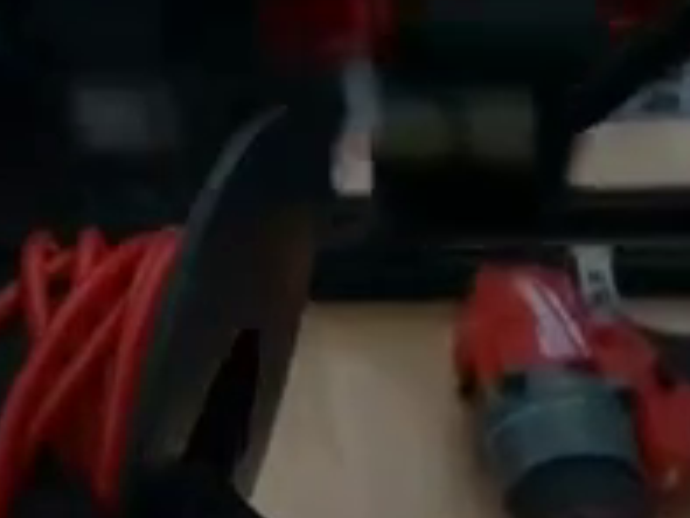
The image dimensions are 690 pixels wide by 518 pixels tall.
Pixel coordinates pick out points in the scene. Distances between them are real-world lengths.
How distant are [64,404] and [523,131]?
151 millimetres

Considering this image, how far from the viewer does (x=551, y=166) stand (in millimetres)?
245

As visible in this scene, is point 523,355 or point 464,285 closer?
point 523,355

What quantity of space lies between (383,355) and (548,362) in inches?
4.15

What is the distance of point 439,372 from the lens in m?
0.54

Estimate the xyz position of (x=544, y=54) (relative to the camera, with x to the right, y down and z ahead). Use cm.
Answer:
(3.4, -3.7, 22.4)

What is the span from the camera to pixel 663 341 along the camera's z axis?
0.49m

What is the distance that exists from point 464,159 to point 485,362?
0.776 feet

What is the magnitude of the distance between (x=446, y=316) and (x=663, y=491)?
153mm

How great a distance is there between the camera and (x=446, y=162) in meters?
0.25

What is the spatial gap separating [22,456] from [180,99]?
12.6 cm

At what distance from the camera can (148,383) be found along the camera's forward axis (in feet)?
0.33

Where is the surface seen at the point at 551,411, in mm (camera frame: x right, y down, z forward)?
(71, 56, 439)

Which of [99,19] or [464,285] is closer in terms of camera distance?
[99,19]

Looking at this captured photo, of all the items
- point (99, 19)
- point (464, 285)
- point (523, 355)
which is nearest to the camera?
point (99, 19)

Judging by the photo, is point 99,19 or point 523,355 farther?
point 523,355

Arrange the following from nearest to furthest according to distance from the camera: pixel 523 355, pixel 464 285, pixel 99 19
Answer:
pixel 99 19, pixel 523 355, pixel 464 285

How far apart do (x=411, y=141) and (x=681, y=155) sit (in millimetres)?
495

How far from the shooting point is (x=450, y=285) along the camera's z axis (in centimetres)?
58.1

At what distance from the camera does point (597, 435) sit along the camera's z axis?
0.43m

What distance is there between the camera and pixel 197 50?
0.23 meters

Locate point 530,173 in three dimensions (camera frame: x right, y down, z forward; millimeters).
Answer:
(35, -17, 246)

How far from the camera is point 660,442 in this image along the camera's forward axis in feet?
1.47
